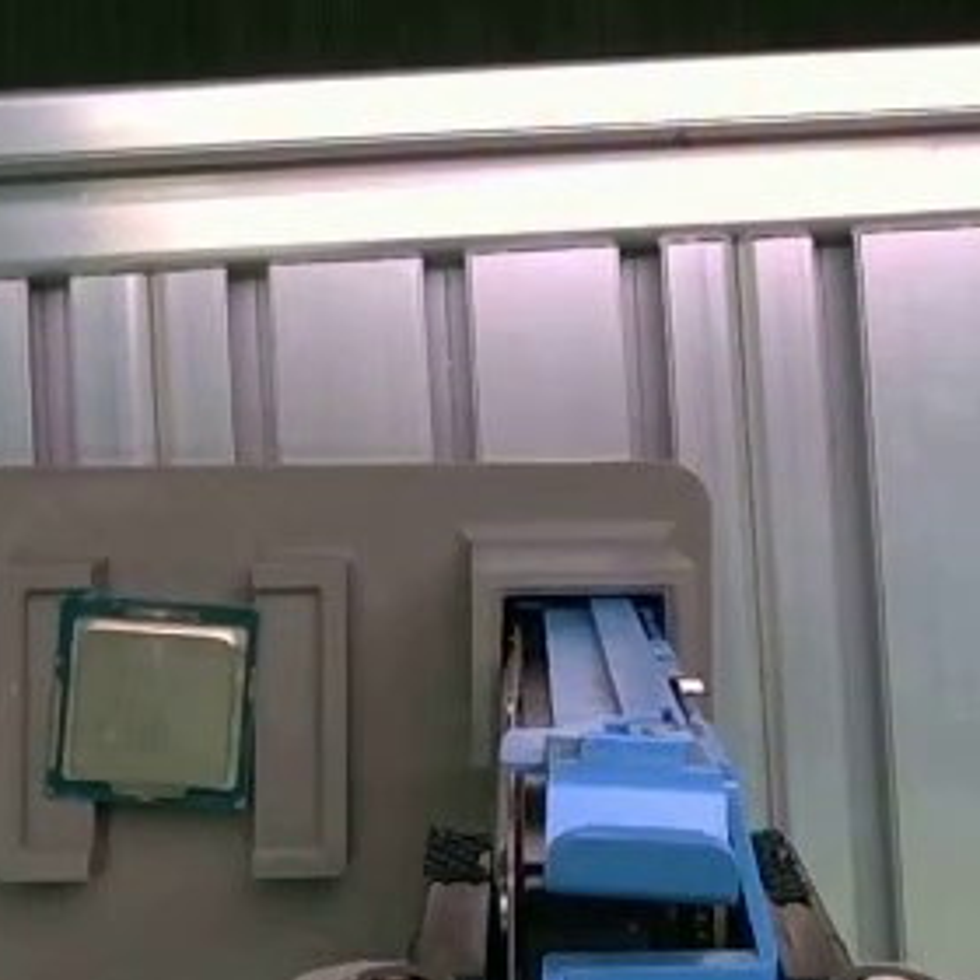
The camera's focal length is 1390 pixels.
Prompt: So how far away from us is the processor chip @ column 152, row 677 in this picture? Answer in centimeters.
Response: The processor chip @ column 152, row 677 has a depth from the camera of 25.8 centimeters.

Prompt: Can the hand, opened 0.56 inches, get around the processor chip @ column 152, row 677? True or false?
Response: false

